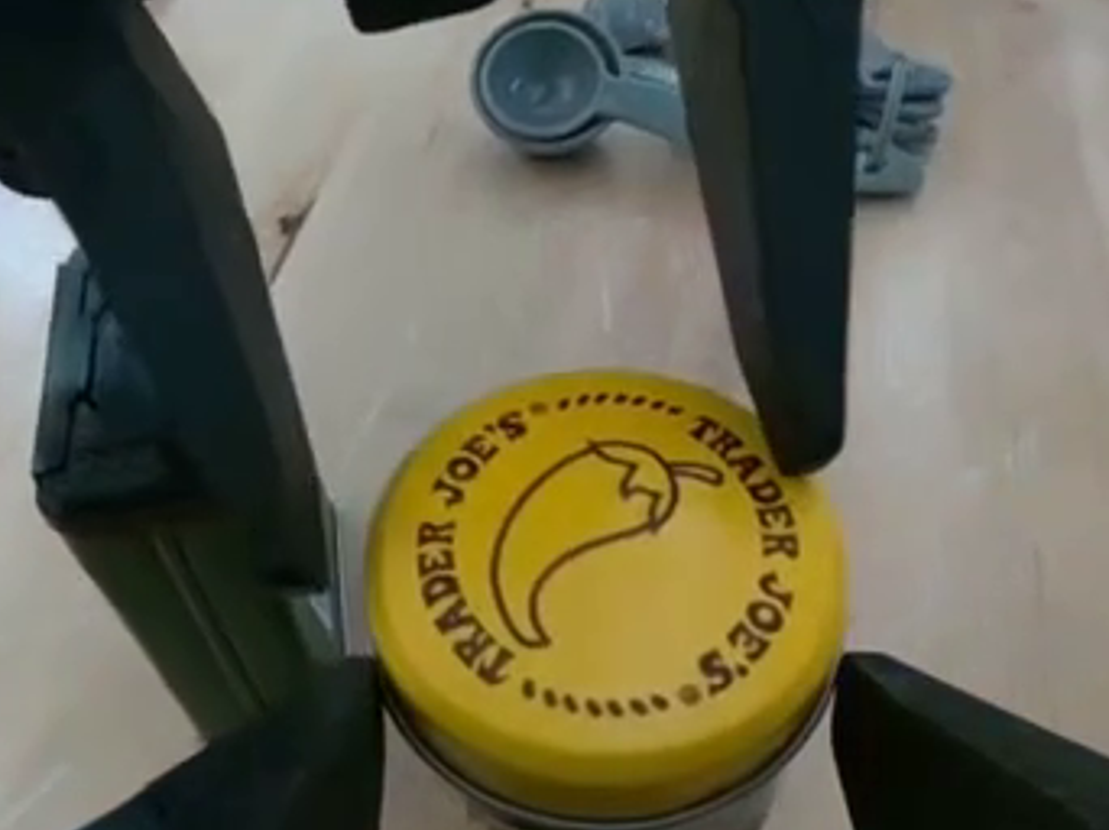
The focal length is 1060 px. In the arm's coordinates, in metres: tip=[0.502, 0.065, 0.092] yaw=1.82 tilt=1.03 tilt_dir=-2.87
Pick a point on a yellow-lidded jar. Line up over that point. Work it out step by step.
Yellow-lidded jar: pixel (601, 546)
Where the gripper would land: (619, 722)
Error right in the picture ≈ -0.002 m
Error up in the picture ≈ 0.008 m
Picture right, in the arm's axes = (cos(yaw), sin(yaw)) = (cos(1.82), sin(1.82)) = (-0.247, 0.969)
Picture up, in the arm's axes = (-sin(yaw), cos(yaw)) = (-0.969, -0.247)
Move = error right × picture right + error up × picture up = -0.002 × (-0.247, 0.969) + 0.008 × (-0.969, -0.247) = (-0.007, -0.004) m
Target = tip + move = (0.502, 0.065) + (-0.007, -0.004) = (0.495, 0.061) m
Length of the move = √((-0.007)² + (-0.004)²) = 0.008 m
Already lined up (within 0.02 m)? 0.008 < 0.02, so yes
